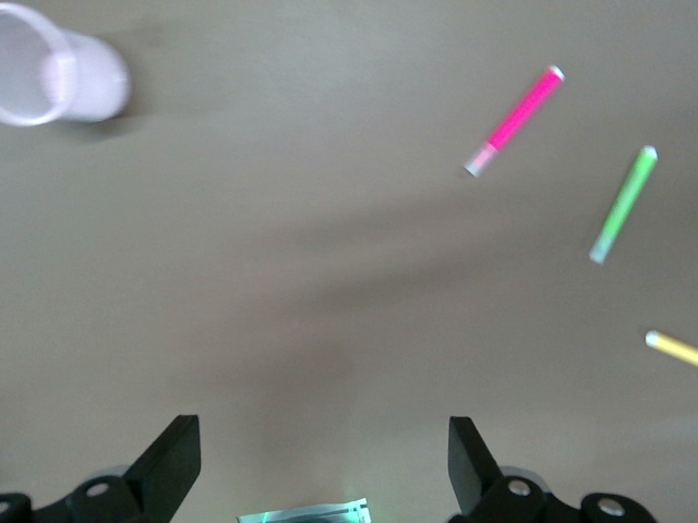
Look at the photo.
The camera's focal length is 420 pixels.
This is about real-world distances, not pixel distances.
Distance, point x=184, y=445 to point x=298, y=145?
37.0 centimeters.
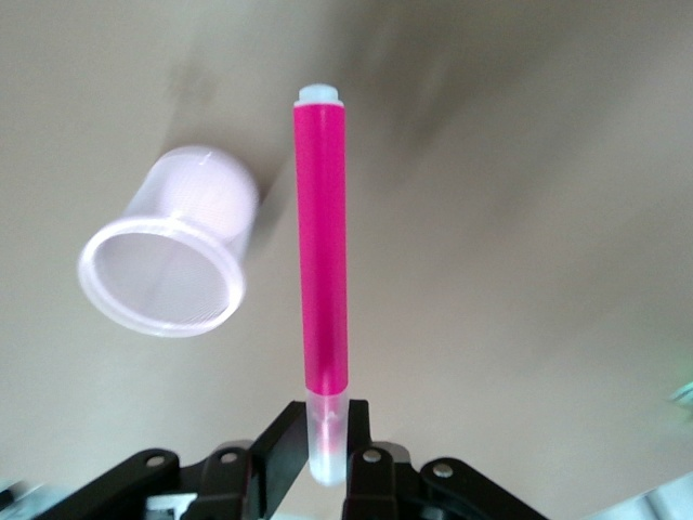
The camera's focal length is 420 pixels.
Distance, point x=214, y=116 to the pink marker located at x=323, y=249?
20.1 centimeters.
